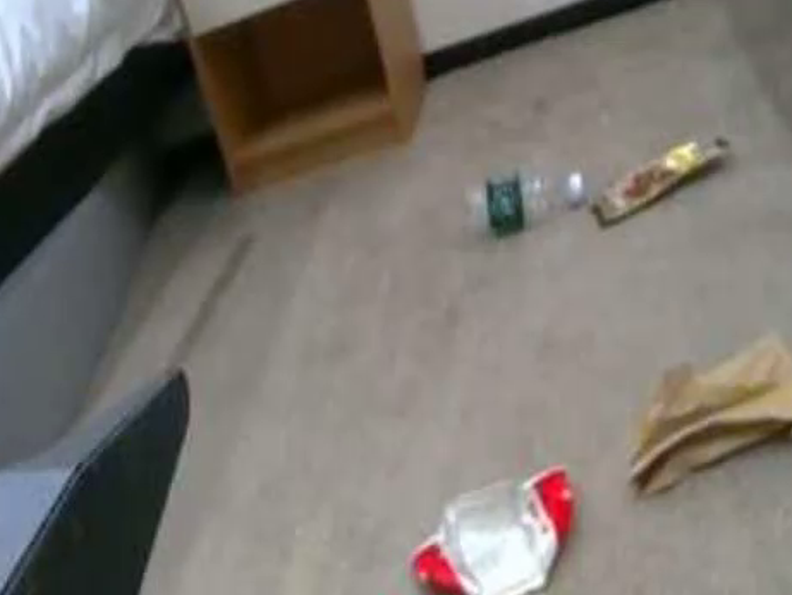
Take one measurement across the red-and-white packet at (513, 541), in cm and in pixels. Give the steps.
Real size ≈ 15.5 cm
Edge pixels: (413, 573), (572, 523)
Size in the image = sqrt((572 - 413)^2 + (573 - 523)^2) = 167 px
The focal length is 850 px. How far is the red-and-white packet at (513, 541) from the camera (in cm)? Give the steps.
Depth = focal length * real size / size in the image = 850 * 15.5 / 167 = 78.9 cm
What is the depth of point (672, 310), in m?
1.019
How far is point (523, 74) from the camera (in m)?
1.854
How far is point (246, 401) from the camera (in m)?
1.182
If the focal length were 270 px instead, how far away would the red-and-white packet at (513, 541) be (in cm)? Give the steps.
Depth = focal length * real size / size in the image = 270 * 15.5 / 167 = 25.1 cm
